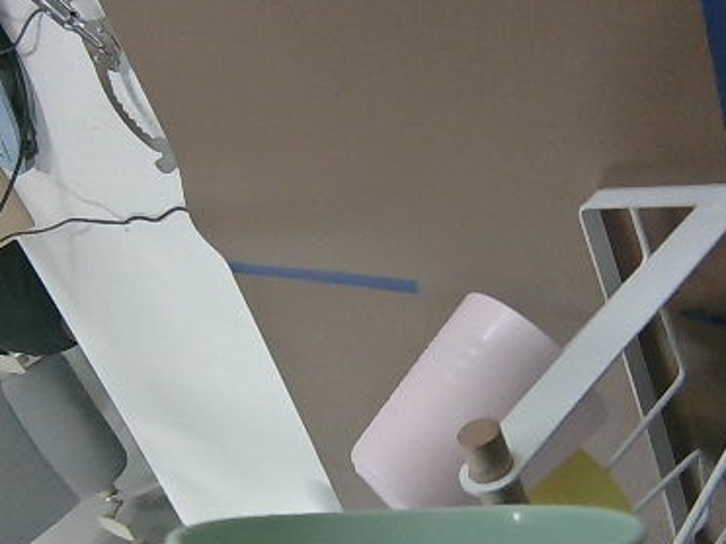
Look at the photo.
Where along the depth axis is the surface at (209, 6), counting from the camera? (Unit: centimeters) Answer: 52.8
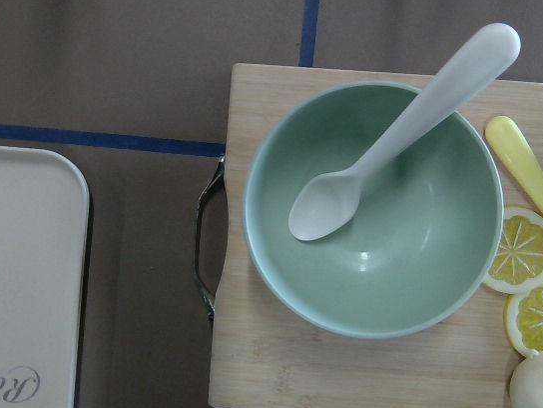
Where along the depth axis is the surface at (492, 68), counting from the camera? (Unit: centimeters) Answer: 21.4
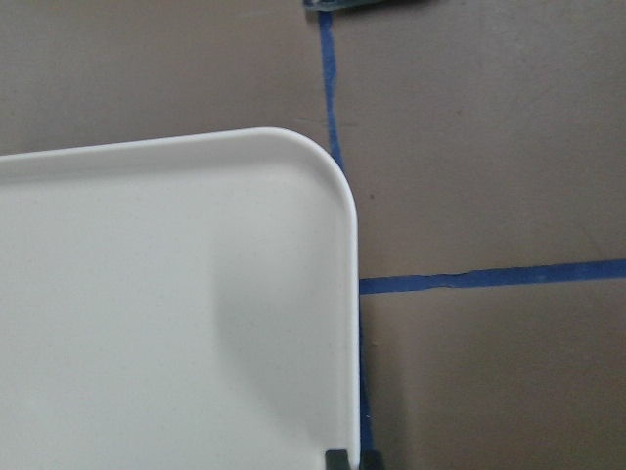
Where along the depth axis is the surface at (558, 199), counting from the camera? (Unit: centimeters) Answer: 25.8
